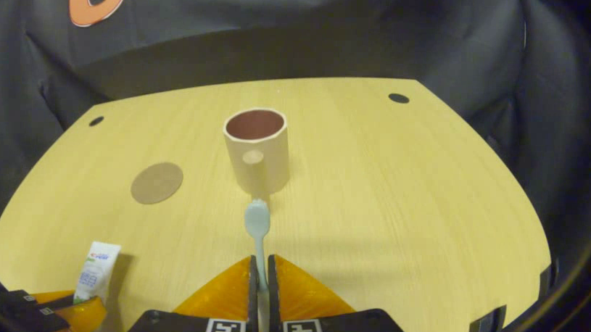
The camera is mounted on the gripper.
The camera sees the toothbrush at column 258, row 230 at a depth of 13.1 cm.
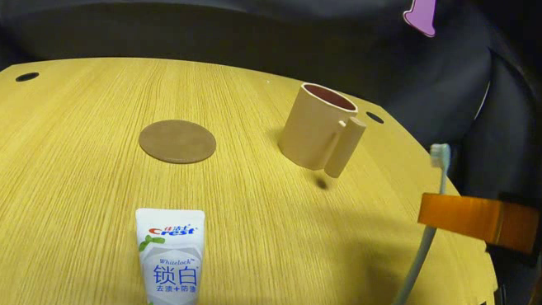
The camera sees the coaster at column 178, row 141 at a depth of 27.4 cm.
